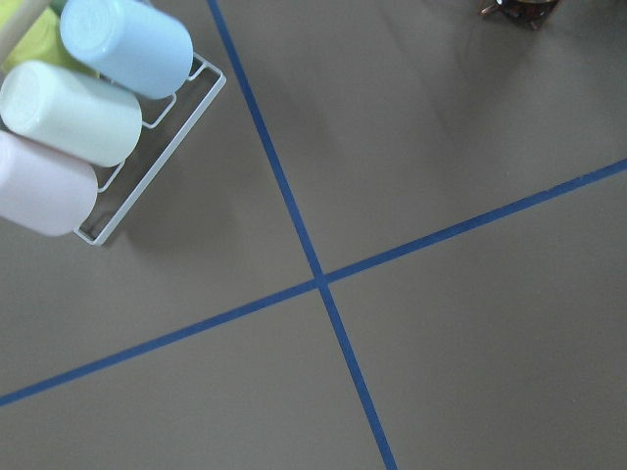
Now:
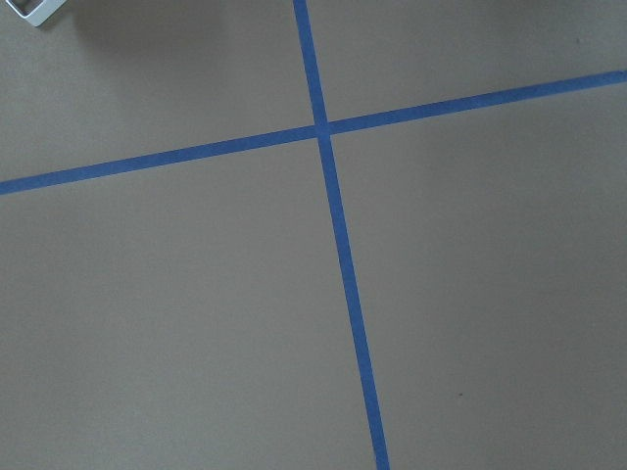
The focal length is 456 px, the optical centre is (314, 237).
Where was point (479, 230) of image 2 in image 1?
[478, 290]
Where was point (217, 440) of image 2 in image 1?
out of view
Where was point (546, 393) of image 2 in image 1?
[544, 427]
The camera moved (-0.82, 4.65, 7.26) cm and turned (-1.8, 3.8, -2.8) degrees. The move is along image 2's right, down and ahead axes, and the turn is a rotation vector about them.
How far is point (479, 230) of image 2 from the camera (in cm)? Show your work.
Match in image 1: (478, 290)
Lens distortion: small
Corrected for the turn = (478, 290) rotated by (1.8, -3.8, 2.8) degrees = (442, 282)
Parallax in y = 282 - 230 = 52 px
Pixels from centre = 282 - 237 = 45 px
Depth = (focal length * move down - pixels from centre * move ahead) / parallax = (456 * 4.65 - 45 * 7.26) / 52 = (2120.4 - 326.7) / 52 = 1793.7 / 52 = 34.5 cm
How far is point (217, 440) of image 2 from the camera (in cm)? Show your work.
Match in image 1: out of view, so can't triangulate
Depth by eye ≈ 34.9 cm
